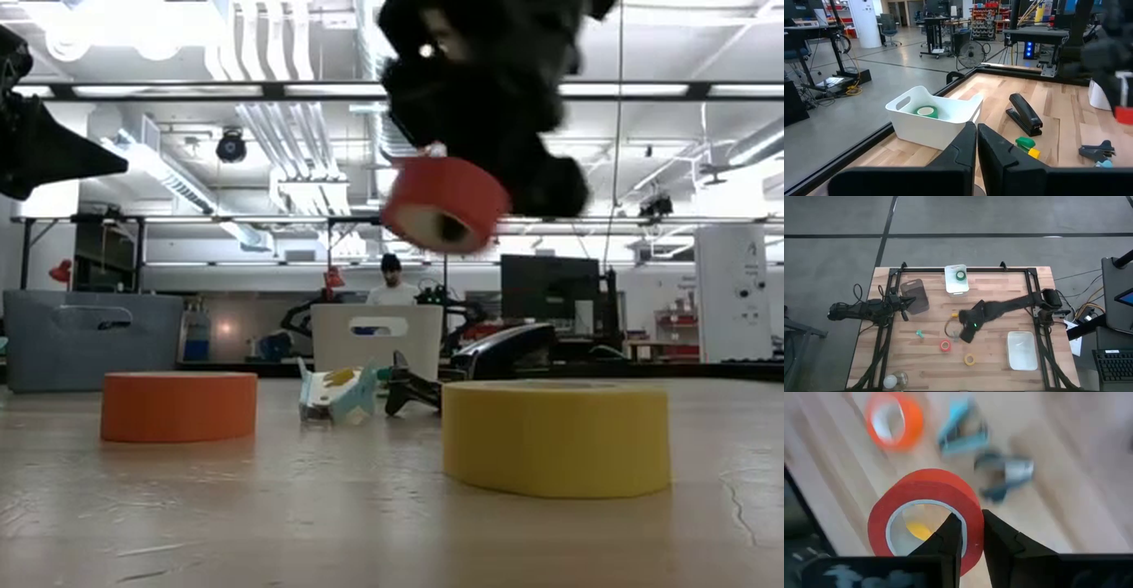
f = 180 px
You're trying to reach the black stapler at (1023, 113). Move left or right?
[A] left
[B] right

B

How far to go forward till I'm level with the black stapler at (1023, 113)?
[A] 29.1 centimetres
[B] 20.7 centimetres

A

